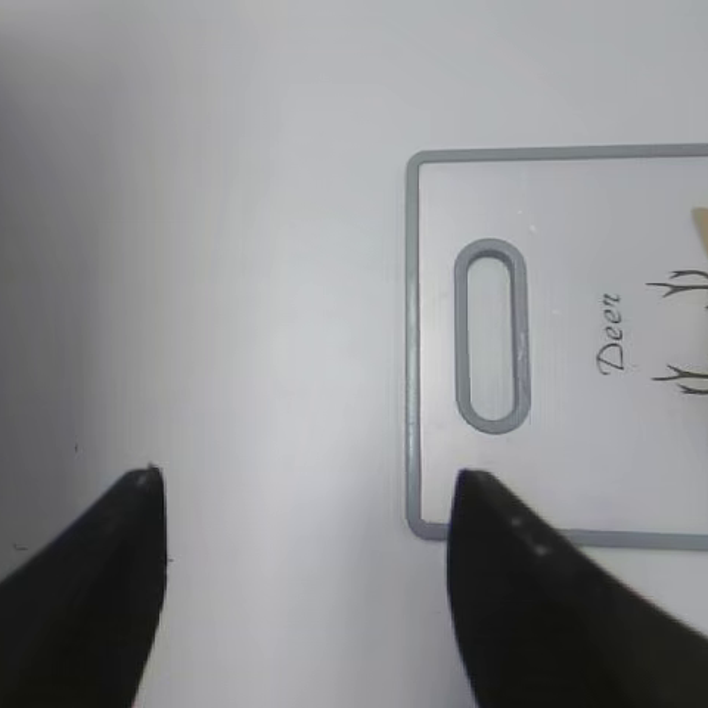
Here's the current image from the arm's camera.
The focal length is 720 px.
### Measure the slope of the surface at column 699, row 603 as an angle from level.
Approx. 0°.

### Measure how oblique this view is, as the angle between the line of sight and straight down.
Approx. 10°.

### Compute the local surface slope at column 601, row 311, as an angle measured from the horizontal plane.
Approx. 1°.

